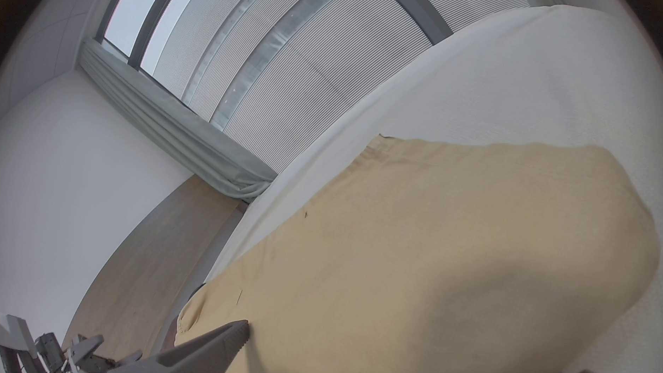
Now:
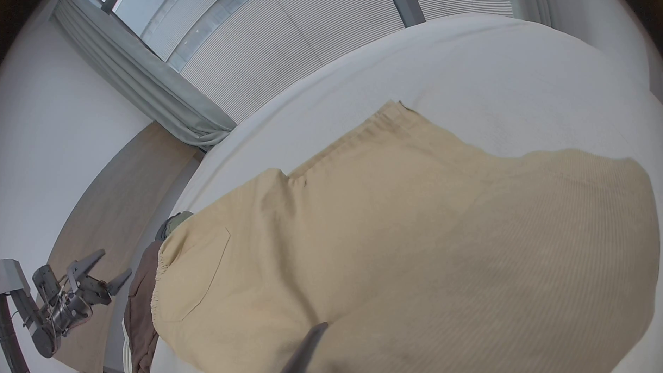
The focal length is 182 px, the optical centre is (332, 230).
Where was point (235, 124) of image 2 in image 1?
[276, 175]
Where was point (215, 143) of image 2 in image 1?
[257, 195]
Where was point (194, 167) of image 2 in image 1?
[237, 220]
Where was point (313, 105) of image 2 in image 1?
[364, 138]
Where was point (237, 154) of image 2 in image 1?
[273, 212]
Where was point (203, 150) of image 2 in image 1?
[246, 201]
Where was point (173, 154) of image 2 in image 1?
[215, 207]
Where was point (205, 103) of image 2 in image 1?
[243, 155]
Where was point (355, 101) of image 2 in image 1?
[444, 118]
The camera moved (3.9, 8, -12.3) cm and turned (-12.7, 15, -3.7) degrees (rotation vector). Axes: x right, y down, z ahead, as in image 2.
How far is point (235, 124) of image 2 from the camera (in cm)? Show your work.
In image 1: (276, 175)
Lens distortion: too large to triangulate
Depth by eye ≈ 105.8 cm
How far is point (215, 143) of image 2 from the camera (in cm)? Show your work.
In image 1: (257, 195)
Lens distortion: too large to triangulate
Depth by eye ≈ 102.5 cm
